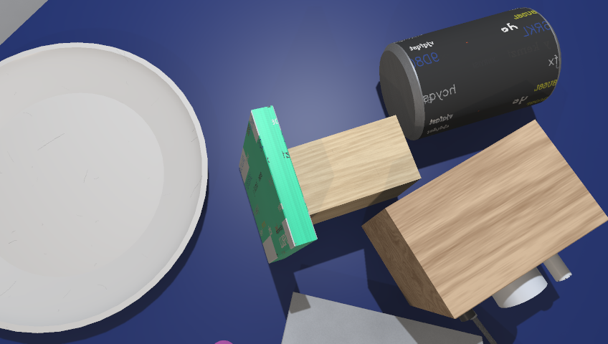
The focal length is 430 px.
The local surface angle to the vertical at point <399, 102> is 0 degrees.
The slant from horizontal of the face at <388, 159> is 0 degrees.
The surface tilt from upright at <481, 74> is 68 degrees.
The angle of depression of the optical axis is 77 degrees.
